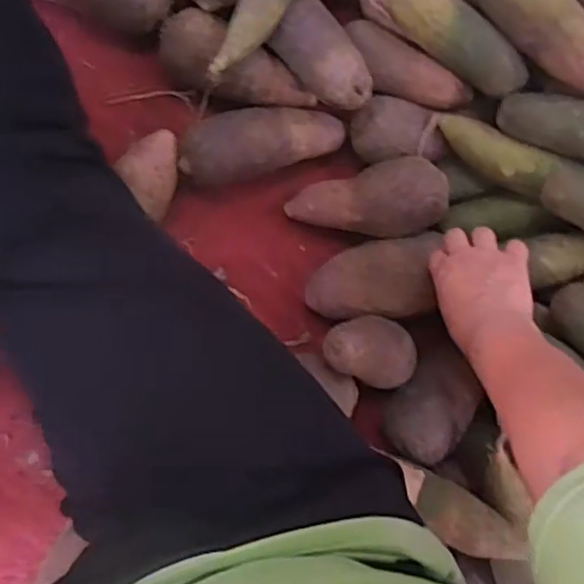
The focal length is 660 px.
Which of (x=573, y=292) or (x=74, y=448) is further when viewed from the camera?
(x=573, y=292)

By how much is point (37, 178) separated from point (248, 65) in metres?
0.329

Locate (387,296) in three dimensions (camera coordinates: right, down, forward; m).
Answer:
(0.096, 0.002, 0.694)

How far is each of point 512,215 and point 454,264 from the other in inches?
5.97

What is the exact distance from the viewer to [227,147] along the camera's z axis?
64.4cm

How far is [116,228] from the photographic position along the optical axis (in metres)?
0.435

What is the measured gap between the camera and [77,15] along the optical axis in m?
0.637

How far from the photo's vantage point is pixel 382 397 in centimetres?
73.6

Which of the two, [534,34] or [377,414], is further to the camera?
[377,414]

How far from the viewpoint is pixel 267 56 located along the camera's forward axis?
0.672 metres

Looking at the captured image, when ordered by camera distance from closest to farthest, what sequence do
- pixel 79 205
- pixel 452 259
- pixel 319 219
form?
pixel 79 205 → pixel 452 259 → pixel 319 219

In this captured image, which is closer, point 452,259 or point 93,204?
point 93,204

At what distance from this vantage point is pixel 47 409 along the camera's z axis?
1.471 feet

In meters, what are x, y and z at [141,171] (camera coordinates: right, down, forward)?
(-0.153, -0.122, 0.645)

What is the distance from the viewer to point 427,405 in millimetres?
728

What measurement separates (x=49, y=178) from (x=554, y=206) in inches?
19.66

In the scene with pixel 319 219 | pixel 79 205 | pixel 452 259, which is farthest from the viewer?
pixel 319 219

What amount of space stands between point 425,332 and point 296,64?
0.318m

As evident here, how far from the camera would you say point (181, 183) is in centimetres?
69.8

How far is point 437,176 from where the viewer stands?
2.244 feet

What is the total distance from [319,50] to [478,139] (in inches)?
7.76

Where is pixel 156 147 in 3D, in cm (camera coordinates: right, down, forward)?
(-14.0, -15.1, 65.9)

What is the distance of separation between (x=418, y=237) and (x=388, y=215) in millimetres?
92
